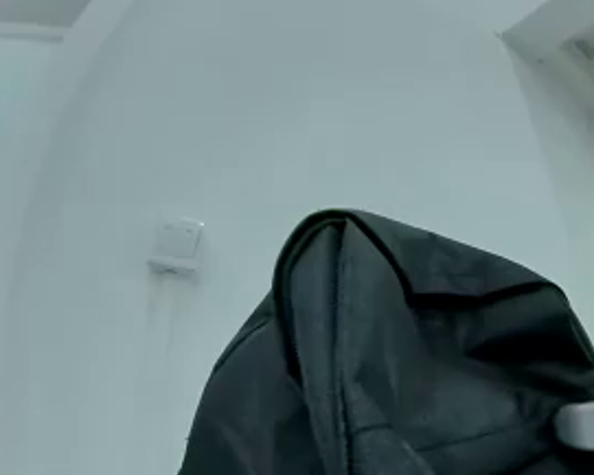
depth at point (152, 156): 0.678 m
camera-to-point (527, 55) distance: 1.219 m
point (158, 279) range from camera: 0.609 m
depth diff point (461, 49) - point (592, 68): -0.193 m
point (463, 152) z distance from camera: 0.911 m
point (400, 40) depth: 0.971 m
